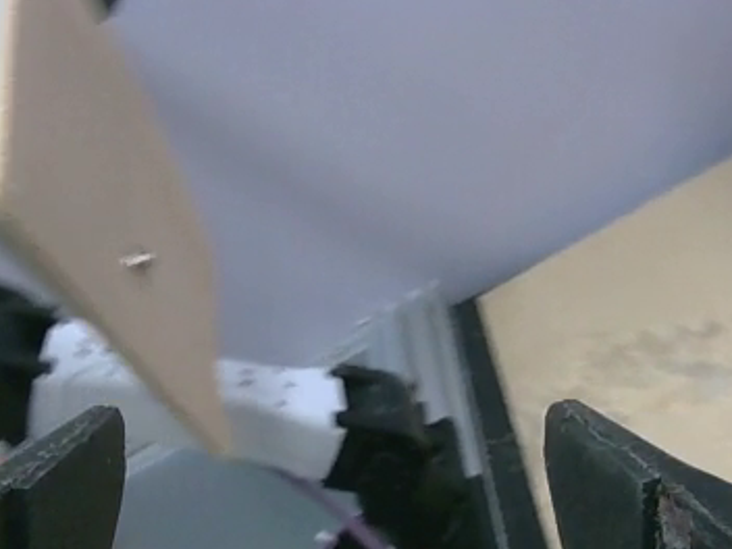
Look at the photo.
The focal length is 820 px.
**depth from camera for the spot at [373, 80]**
725 millimeters

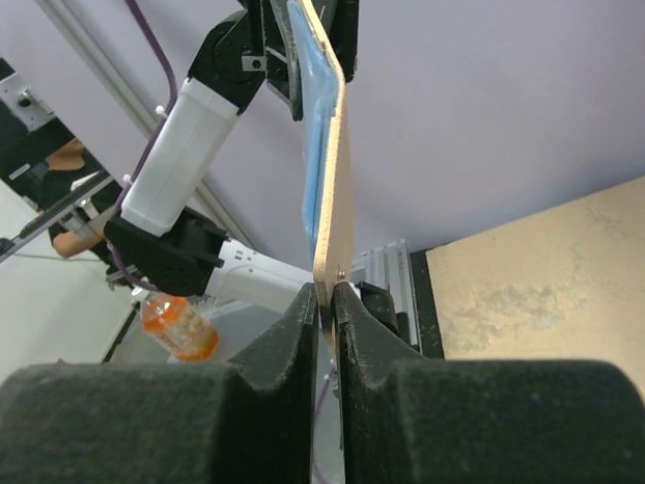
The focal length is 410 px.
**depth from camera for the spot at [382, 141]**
708 millimeters

